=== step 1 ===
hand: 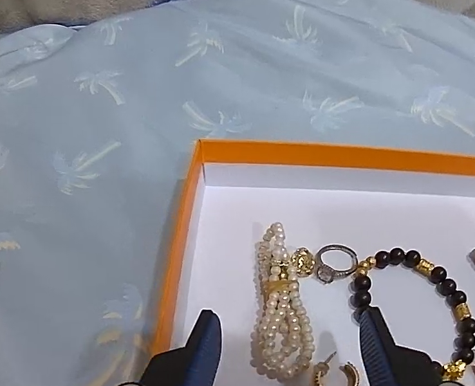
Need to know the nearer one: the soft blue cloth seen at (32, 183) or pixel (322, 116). The soft blue cloth seen at (32, 183)
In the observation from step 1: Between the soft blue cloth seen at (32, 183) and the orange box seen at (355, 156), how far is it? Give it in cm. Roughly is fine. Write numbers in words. Nineteen centimetres
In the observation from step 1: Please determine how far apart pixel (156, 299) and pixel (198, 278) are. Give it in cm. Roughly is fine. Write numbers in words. Two centimetres
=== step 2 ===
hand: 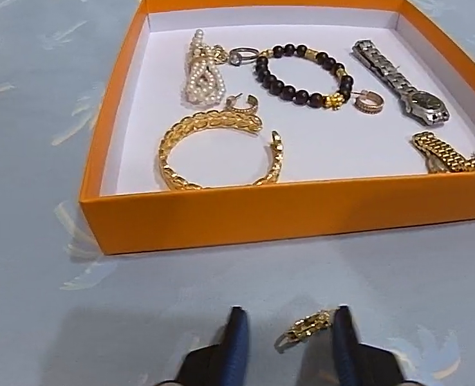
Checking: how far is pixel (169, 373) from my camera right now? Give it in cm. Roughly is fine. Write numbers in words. Twelve centimetres
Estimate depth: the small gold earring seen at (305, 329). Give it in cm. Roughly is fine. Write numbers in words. Thirteen centimetres
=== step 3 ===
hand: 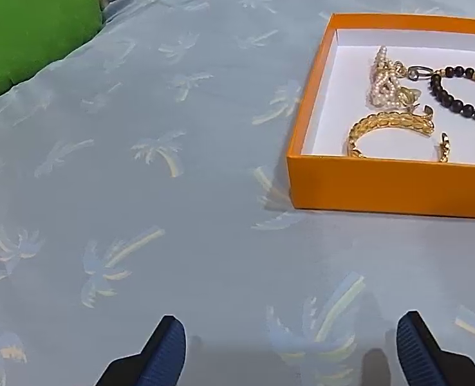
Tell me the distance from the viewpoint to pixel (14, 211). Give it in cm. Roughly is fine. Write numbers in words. Twenty-four centimetres
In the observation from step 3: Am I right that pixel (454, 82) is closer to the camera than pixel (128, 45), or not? Yes
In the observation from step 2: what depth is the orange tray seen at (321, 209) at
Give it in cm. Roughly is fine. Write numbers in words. Fourteen centimetres
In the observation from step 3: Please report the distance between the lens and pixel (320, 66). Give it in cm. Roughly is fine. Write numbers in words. Twenty-five centimetres
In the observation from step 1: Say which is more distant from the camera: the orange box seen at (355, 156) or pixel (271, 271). The orange box seen at (355, 156)
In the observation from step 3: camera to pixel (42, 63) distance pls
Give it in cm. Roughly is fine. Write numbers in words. Forty-eight centimetres
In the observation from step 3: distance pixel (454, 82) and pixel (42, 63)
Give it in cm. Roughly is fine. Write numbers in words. Forty-nine centimetres
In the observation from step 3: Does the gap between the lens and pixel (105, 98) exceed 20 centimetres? Yes
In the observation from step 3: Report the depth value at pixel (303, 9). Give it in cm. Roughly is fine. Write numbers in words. Thirty-nine centimetres
